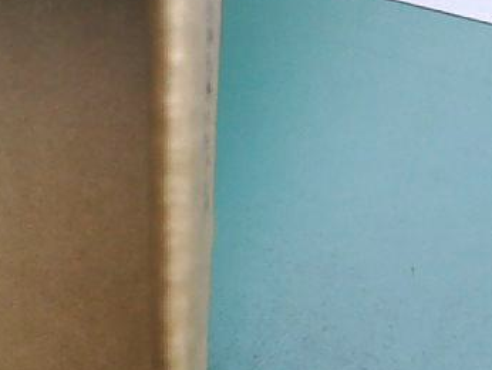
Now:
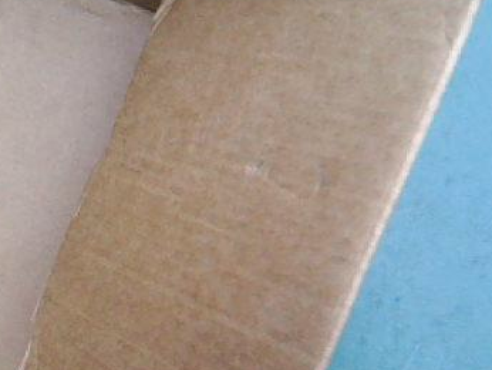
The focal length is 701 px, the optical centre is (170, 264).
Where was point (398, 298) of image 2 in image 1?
out of view
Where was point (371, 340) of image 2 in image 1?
out of view
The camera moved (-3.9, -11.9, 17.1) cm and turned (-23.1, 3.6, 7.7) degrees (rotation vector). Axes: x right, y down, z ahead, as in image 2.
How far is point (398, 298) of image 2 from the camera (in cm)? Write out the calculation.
In image 1: out of view, so can't triangulate
Depth ≈ 26.3 cm
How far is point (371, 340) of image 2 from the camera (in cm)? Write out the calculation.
In image 1: out of view, so can't triangulate
Depth ≈ 26.4 cm
